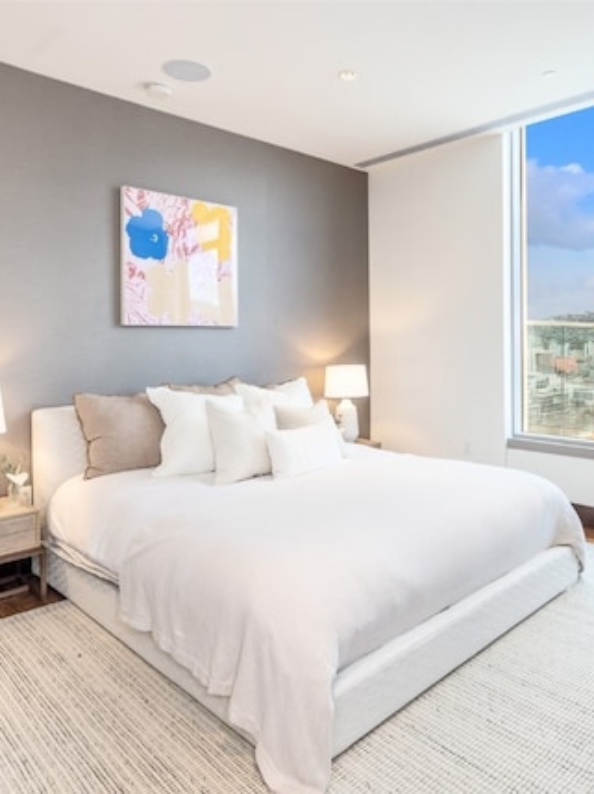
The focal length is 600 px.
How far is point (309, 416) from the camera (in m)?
3.512
